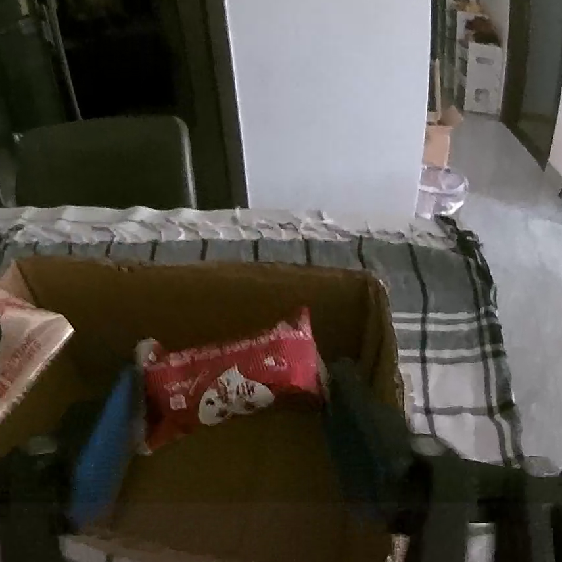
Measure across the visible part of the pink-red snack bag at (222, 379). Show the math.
Real size ~ 5.0 cm
Edges: (146, 395), (320, 360)
Size in the image = sqrt((320 - 146)**2 + (395 - 360)**2) = 177 px
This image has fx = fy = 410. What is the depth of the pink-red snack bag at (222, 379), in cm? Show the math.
Distance = focal length * real size / size in the image = 410 * 5.0 / 177 = 11.6 cm
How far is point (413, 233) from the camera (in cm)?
45.6
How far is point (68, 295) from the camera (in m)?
0.252
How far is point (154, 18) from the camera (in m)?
1.270
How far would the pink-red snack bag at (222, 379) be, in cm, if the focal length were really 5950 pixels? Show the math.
Distance = focal length * real size / size in the image = 5950 * 5.0 / 177 = 168.1 cm
